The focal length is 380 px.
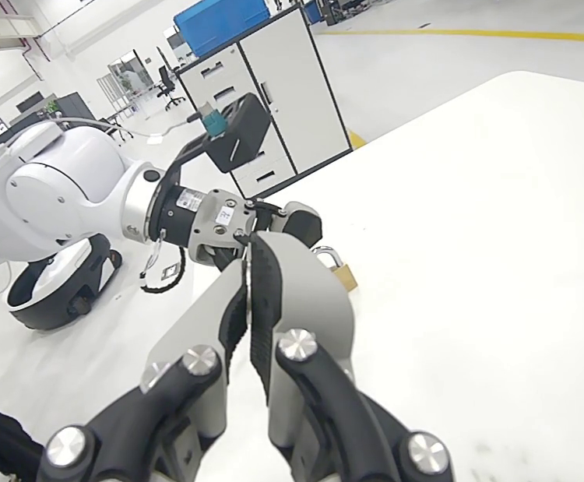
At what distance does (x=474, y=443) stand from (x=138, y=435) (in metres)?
0.236

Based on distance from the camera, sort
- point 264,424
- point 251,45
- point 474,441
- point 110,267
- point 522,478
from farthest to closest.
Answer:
point 110,267 → point 251,45 → point 264,424 → point 474,441 → point 522,478

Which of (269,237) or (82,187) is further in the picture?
(82,187)

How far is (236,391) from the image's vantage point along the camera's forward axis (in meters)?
0.348

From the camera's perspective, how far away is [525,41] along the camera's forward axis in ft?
9.395

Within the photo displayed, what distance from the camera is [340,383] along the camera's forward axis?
8.1 centimetres

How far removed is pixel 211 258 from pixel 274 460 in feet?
0.591

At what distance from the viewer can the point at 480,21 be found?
369.3 centimetres

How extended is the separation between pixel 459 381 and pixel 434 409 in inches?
1.08

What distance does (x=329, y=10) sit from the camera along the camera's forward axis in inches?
239.12

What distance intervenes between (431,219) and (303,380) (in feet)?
1.241

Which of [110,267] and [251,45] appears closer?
[251,45]

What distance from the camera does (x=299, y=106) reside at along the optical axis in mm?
2117

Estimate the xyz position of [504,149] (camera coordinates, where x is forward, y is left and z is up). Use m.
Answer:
(0.472, -0.242, 0.106)

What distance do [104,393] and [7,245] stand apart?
1.384 metres

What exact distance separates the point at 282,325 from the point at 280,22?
82.37 inches

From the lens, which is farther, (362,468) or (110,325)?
(110,325)

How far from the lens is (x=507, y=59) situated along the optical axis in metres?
2.727

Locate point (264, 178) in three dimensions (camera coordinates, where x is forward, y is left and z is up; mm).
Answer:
(2286, 167, 381)

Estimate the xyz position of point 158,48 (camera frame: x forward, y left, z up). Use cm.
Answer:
(582.1, 212.9, 313.7)

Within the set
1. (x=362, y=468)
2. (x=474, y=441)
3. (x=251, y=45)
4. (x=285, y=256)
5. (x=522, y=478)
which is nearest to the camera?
(x=362, y=468)

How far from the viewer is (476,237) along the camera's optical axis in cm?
37.8

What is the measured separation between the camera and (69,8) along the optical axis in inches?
214.30
